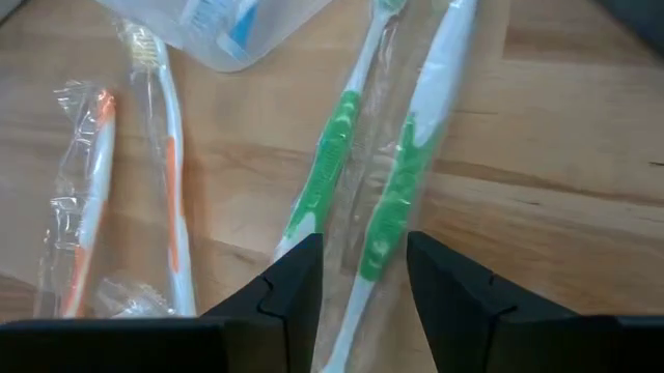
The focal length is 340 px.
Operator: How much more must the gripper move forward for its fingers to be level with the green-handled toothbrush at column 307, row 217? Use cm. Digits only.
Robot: 1.8
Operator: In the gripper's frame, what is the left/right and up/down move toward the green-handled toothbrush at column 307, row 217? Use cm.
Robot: left: 2.2 / up: 0.0
